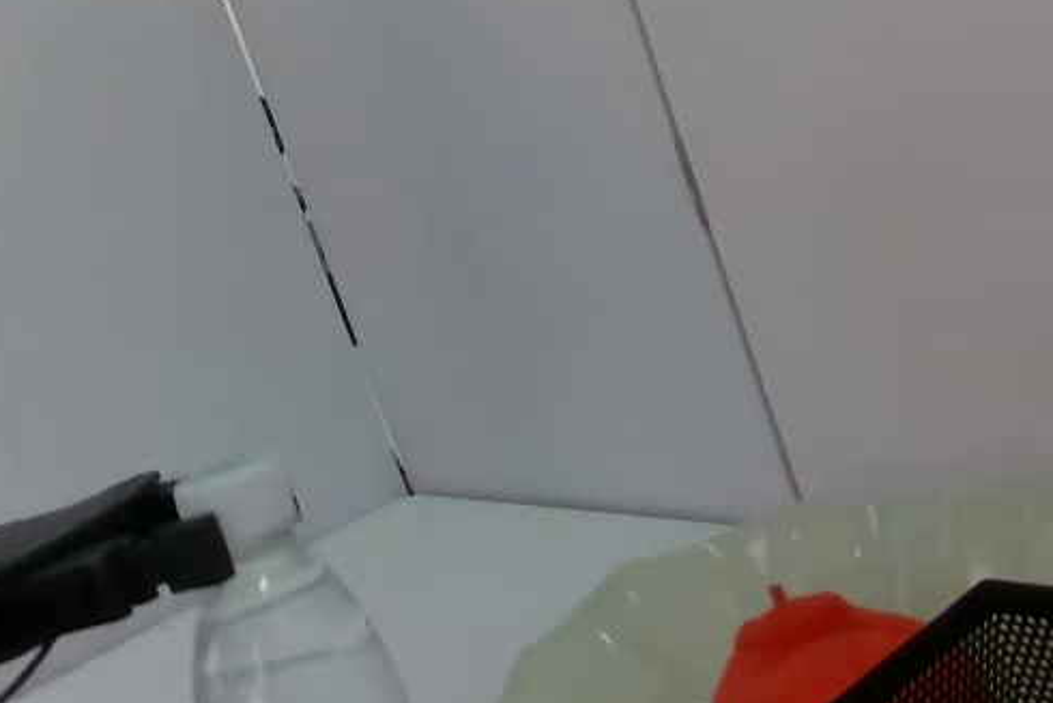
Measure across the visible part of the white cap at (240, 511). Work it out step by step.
Actual size ≈ 2.1 cm
Opposite edges: (222, 467), (253, 543)
Apparent size = sqrt((253 - 222)^2 + (543 - 467)^2) = 82 px
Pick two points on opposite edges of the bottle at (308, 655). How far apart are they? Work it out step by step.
Actual size ≈ 4.9 cm
Opposite edges: (196, 686), (379, 637)
Apparent size = sqrt((379 - 196)^2 + (686 - 637)^2) = 189 px
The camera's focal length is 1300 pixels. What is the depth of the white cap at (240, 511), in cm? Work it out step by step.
Depth = focal length * actual size / apparent size = 1300 * 2.1 / 82 = 33.3 cm
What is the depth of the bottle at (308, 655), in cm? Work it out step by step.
Depth = focal length * actual size / apparent size = 1300 * 4.9 / 189 = 33.7 cm
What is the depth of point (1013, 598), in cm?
31.1
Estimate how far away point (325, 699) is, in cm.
32.6
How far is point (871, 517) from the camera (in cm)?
53.4
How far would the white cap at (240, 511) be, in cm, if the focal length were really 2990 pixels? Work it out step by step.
Depth = focal length * actual size / apparent size = 2990 * 2.1 / 82 = 76.6 cm
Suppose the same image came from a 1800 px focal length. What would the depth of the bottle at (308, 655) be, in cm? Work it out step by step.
Depth = focal length * actual size / apparent size = 1800 * 4.9 / 189 = 46.7 cm
